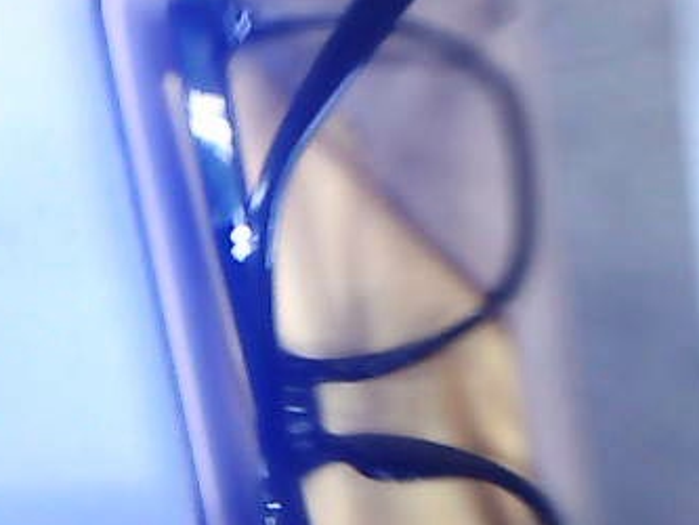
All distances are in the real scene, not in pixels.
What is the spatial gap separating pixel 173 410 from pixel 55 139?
0.051m

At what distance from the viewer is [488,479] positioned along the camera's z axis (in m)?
0.178

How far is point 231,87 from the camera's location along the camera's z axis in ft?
0.559

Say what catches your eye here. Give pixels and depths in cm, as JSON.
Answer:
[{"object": "yellow cloth", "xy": [418, 492], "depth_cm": 17.7}]

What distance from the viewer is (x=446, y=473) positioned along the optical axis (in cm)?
17.7

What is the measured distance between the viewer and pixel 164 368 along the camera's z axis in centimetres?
17.5

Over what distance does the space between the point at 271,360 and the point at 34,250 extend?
44 mm

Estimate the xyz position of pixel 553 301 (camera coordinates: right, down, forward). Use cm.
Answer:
(3.8, 0.7, 17.7)

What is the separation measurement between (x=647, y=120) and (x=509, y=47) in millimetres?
30

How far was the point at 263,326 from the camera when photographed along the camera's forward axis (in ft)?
0.569

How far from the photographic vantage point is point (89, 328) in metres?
0.174

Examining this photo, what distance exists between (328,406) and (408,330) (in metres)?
0.020

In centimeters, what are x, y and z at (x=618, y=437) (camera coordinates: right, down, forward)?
(5.2, 3.4, 18.0)

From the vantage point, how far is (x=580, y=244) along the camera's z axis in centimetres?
17.6

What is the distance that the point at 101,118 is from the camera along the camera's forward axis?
0.560 feet
